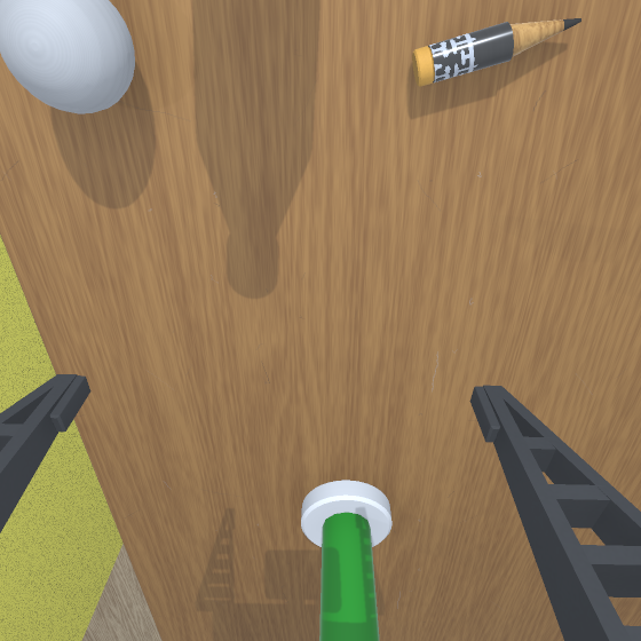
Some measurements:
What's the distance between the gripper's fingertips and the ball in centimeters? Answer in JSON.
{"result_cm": 19.3}
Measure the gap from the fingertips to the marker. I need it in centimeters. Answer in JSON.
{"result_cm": 21.6}
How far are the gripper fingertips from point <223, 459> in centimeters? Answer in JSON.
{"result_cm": 33.8}
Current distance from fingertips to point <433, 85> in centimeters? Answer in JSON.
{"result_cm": 22.0}
